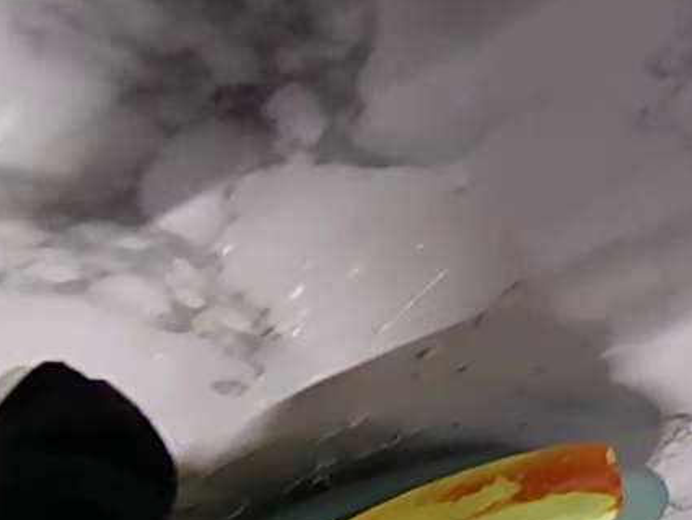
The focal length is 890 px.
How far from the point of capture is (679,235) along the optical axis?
0.175 metres

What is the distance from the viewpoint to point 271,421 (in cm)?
19.2

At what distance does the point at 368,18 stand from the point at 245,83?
1.7 cm

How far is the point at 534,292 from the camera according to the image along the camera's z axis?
177 millimetres

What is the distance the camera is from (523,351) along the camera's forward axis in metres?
0.198

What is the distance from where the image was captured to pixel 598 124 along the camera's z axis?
0.141 m

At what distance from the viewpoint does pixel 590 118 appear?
0.139 m

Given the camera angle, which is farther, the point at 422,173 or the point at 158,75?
the point at 422,173

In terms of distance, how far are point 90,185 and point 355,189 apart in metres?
0.037

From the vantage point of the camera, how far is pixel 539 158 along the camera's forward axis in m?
0.144

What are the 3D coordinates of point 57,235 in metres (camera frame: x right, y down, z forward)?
(-0.039, -0.003, 0.132)

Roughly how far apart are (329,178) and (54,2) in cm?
4.5

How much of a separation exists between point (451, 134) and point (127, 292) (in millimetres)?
56

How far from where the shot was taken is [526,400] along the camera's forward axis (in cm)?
21.8

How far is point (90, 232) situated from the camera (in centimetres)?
13.3

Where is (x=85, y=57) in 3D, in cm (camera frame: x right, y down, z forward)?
(-2.8, -2.2, 11.0)

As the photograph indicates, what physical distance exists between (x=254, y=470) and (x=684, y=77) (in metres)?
0.129

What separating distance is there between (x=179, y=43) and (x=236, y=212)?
3.1 cm

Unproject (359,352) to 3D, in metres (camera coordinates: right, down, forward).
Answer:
(0.003, 0.019, 0.178)
